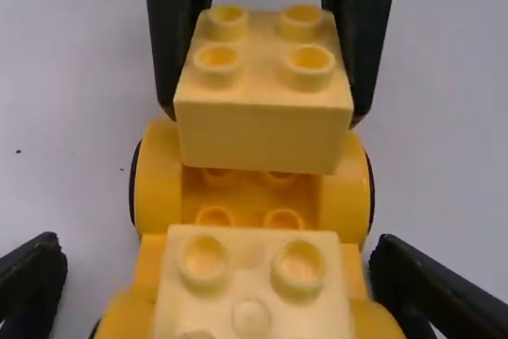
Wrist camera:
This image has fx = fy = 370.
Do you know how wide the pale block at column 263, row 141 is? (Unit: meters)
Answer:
Width-wise, the pale block at column 263, row 141 comes in at 0.033m.
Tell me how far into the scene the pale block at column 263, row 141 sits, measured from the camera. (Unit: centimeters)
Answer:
Seen from the camera, the pale block at column 263, row 141 lies at a depth of 7.4cm.
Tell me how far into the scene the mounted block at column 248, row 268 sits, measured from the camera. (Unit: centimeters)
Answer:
The mounted block at column 248, row 268 has a depth from the camera of 6.5cm.
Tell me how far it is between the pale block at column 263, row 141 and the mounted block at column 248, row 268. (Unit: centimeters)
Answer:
The segment joining the pale block at column 263, row 141 and the mounted block at column 248, row 268 has a length of 2.4cm.
